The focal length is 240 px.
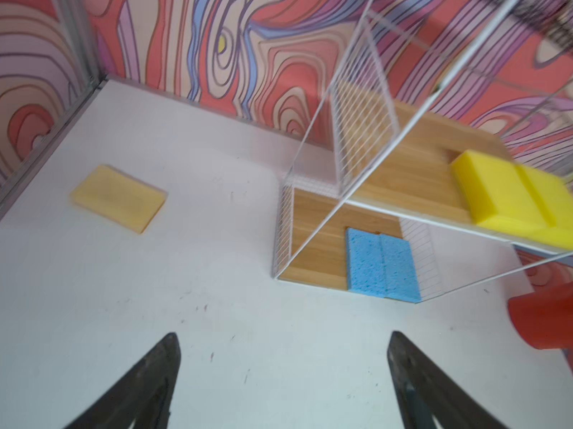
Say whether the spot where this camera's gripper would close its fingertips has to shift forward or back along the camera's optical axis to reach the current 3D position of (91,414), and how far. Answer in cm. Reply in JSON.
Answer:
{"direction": "back", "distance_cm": 3.6}

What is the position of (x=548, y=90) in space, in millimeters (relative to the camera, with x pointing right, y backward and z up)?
(579, -533, 256)

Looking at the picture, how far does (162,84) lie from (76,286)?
0.45 m

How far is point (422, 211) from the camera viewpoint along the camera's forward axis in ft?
0.81

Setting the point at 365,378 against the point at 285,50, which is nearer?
the point at 365,378

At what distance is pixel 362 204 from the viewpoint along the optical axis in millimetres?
238

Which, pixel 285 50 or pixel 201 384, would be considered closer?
pixel 201 384

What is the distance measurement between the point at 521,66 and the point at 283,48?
496 millimetres

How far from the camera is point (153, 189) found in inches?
17.10

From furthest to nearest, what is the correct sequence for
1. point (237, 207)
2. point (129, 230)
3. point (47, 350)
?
1. point (237, 207)
2. point (129, 230)
3. point (47, 350)

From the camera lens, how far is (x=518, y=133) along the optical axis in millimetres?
620

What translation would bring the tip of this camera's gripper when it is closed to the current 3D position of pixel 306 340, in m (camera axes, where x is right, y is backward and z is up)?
(0.034, -0.300, -0.143)

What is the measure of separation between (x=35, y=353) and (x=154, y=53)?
53.2 centimetres

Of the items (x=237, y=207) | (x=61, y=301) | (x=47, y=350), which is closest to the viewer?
(x=47, y=350)

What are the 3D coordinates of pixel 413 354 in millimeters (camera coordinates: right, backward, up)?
(42, -80, -43)

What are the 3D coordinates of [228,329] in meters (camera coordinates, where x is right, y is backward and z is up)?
(-0.088, -0.367, -0.164)

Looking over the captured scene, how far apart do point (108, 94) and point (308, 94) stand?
436 millimetres

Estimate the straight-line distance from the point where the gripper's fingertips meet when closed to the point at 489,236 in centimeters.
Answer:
29.1

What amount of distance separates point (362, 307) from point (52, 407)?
1.480 feet

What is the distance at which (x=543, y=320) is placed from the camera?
50.7 cm

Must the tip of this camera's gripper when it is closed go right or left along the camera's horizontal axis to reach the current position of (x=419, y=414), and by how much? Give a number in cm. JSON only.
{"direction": "right", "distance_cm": 4.5}

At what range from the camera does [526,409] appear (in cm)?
46.4

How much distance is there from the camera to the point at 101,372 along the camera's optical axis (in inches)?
11.84

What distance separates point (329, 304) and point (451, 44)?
0.53 m

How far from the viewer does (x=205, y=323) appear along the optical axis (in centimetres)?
36.2

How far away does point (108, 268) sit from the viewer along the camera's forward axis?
35.5 cm
